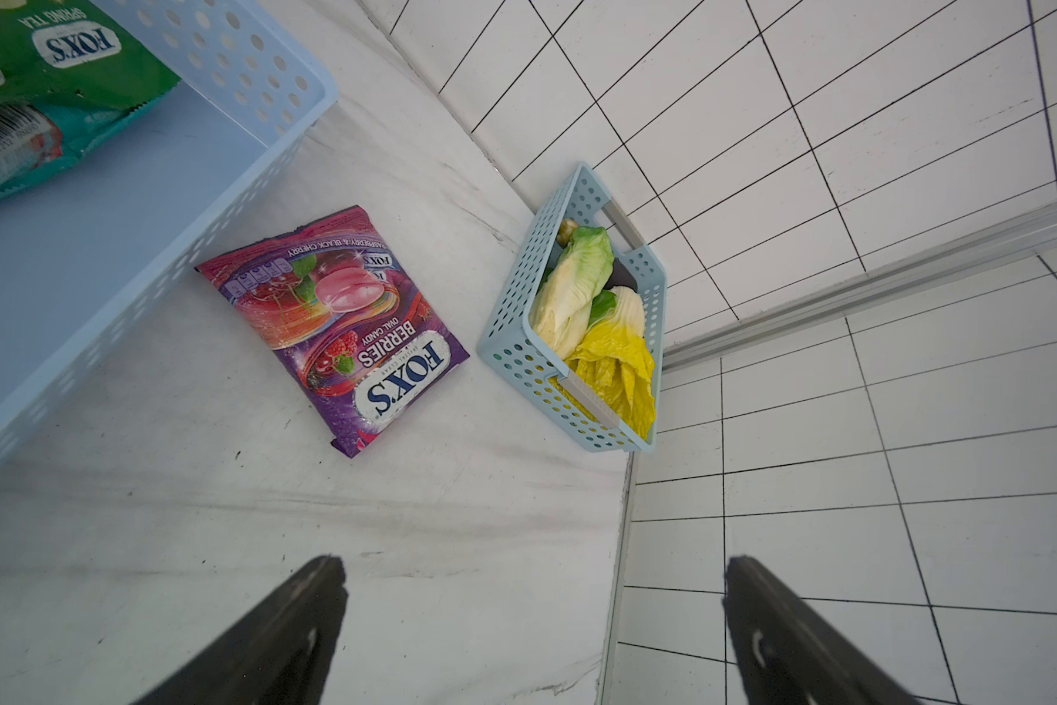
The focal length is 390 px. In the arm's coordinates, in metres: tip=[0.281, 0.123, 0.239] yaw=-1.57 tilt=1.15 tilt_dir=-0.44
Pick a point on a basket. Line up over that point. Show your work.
Basket: pixel (513, 351)
Spot straight below the gripper: (279, 582)
Offset right in the picture ≈ 0.131 m
Offset up in the picture ≈ 0.181 m
Picture right, in the arm's axes = (cos(yaw), sin(yaw)) = (cos(-1.57), sin(-1.57)) = (0.001, -1.000)
Picture up, in the arm's axes = (-sin(yaw), cos(yaw)) = (1.000, 0.001)
Move = offset right * picture right + offset up * picture up = 0.131 * (0.001, -1.000) + 0.181 * (1.000, 0.001) = (0.181, -0.131) m
Goal = tip + move = (0.281, 0.123) + (0.181, -0.131) = (0.462, -0.008) m
Distance to move = sqrt(0.181^2 + (-0.131)^2) = 0.223 m
Already lined up (within 0.02 m)? 0.223 >= 0.02, so no
